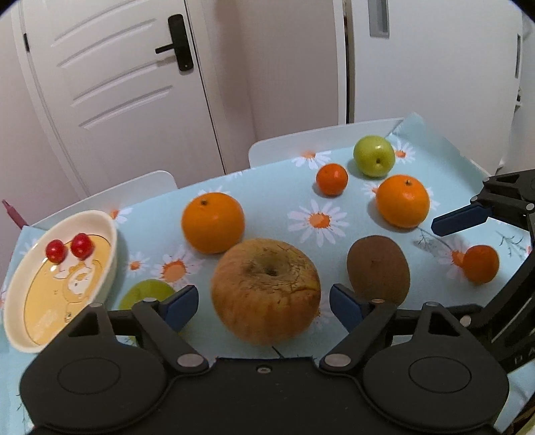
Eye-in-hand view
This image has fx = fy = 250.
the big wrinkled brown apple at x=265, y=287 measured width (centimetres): 6
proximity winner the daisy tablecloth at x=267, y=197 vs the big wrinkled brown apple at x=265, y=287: big wrinkled brown apple
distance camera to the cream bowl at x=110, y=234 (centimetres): 24
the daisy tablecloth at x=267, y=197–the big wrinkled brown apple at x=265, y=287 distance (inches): 7
